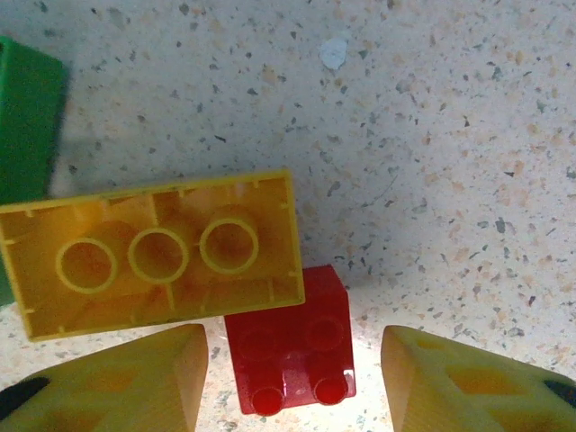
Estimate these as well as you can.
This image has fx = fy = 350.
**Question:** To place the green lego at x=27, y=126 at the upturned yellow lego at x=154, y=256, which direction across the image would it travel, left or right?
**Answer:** right

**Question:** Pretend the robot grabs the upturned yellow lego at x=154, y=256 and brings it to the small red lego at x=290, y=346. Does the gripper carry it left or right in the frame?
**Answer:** right

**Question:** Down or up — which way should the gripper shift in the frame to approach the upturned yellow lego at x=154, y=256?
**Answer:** up

